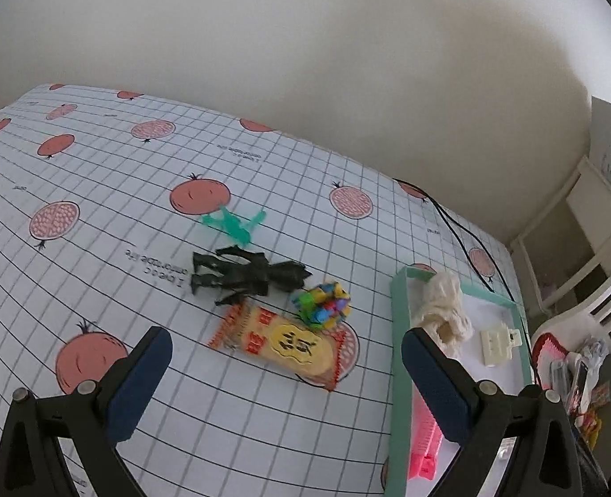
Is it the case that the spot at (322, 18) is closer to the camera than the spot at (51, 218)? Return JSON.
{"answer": false}
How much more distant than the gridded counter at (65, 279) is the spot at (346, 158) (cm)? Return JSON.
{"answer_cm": 25.3}
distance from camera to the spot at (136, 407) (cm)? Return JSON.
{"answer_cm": 6.4}
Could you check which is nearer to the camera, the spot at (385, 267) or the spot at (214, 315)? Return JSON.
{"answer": "spot at (214, 315)"}
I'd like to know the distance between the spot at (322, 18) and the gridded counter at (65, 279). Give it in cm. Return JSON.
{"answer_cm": 51.4}
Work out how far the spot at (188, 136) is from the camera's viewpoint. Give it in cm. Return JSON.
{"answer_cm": 35.6}
